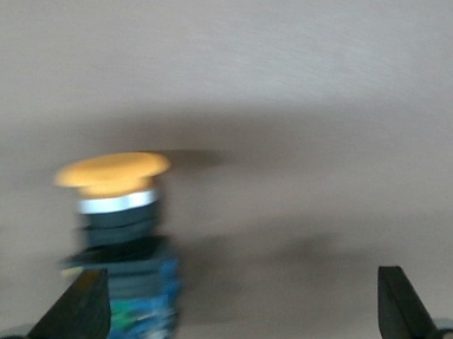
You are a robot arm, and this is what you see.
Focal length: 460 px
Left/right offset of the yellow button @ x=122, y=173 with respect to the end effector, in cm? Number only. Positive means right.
-4.8
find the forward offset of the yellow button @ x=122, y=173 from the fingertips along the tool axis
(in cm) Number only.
1.9
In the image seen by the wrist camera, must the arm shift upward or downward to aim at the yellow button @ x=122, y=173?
up
